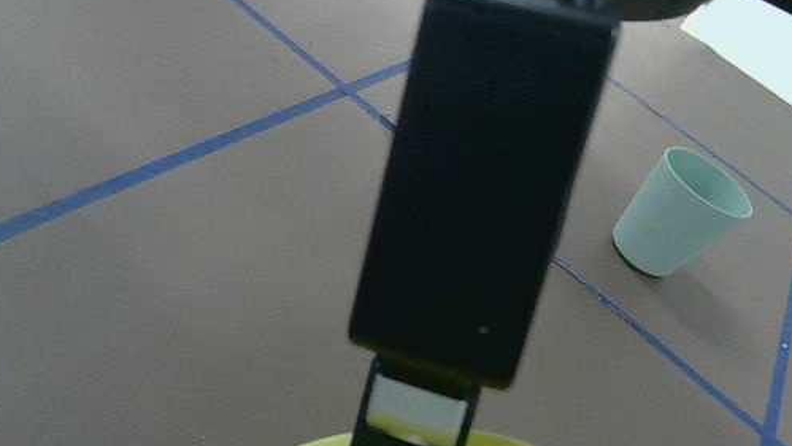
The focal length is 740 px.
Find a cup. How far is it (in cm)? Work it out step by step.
Position in the image: (691, 202)
Opposite edges: (629, 263), (722, 169)
Apparent span = sqrt((722 - 629)^2 + (263 - 169)^2) = 132 px
True span ≈ 10.5 cm
Depth = focal length * true span / apparent span = 740 * 10.5 / 132 = 58.9 cm
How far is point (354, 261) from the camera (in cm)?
45.4
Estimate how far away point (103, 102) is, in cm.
45.8
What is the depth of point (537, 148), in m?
0.118
